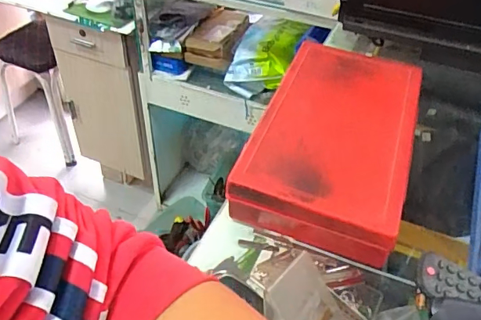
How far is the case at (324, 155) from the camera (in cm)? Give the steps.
Endpoints: (365, 55), (303, 243)
Actual size ~ 25.4 cm
Size in pixels = sqrt((365 - 303)**2 + (243 - 55)**2) = 198 px
Focal length ~ 470 px
Depth = focal length * actual size / size in pixels = 470 * 25.4 / 198 = 60.3 cm
